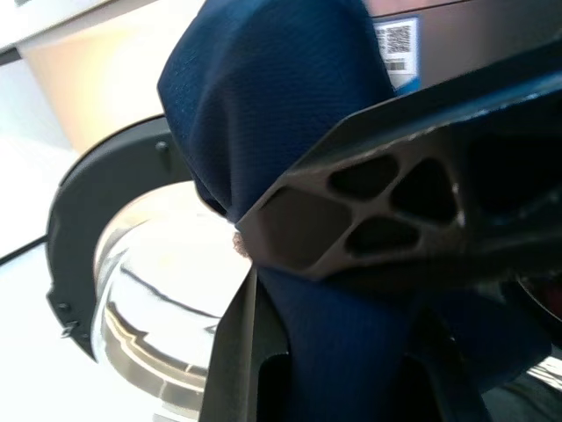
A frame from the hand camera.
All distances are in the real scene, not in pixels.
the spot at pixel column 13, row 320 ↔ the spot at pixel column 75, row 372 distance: 42.7 cm.
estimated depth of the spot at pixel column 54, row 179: 94.3 cm.
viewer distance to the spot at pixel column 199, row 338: 33.3 cm.
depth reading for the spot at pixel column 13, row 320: 115.1 cm.
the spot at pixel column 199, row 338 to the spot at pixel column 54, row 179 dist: 85.0 cm.
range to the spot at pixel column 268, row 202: 7.2 cm.
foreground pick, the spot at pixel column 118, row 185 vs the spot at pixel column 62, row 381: The spot at pixel column 118, row 185.
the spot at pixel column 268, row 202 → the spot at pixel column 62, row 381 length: 110.1 cm.
